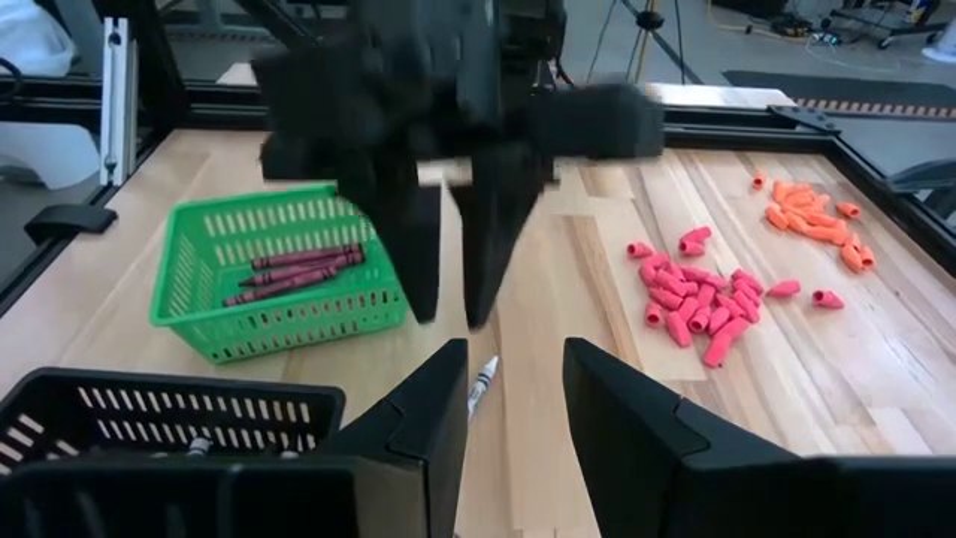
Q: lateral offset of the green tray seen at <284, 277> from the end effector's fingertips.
Something like 152 mm left.
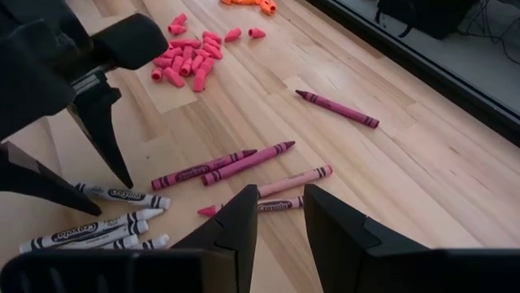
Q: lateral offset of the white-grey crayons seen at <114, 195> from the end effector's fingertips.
Something like 122 mm left.
